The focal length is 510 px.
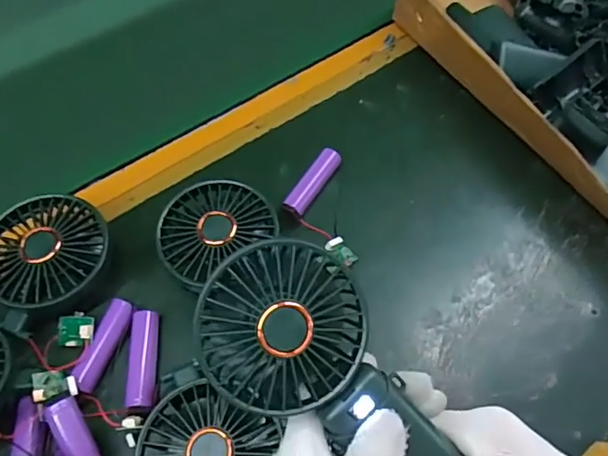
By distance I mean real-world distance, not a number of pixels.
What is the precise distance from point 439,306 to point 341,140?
0.169 metres

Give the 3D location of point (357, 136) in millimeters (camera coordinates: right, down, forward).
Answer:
(48, -82, 457)

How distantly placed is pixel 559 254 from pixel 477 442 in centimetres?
19.7

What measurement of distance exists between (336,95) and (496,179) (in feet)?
0.542

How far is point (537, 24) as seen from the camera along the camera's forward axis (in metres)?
0.483

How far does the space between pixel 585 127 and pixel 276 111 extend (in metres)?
0.260

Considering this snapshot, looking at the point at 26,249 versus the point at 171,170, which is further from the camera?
the point at 171,170

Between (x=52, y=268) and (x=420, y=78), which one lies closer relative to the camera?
(x=52, y=268)

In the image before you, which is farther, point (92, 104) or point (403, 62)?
point (92, 104)

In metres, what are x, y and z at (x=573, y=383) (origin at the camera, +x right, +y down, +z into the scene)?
(0.193, 0.111, 0.359)

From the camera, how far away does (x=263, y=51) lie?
24.66 inches

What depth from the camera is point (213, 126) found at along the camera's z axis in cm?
46.7

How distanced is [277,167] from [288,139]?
3.2cm

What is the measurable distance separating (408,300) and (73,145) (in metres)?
0.454

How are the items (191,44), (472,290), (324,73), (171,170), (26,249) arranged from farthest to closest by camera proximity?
(191,44) → (324,73) → (171,170) → (472,290) → (26,249)

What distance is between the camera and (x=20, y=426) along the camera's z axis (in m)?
0.332

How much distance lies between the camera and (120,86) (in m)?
0.609

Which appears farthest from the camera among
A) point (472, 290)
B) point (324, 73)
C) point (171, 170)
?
point (324, 73)

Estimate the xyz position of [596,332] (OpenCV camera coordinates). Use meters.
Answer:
(0.219, 0.078, 0.376)

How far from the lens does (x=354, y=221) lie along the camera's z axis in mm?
421

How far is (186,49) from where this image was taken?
0.609m

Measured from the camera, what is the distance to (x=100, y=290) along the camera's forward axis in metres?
0.381

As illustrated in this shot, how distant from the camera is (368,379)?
273mm
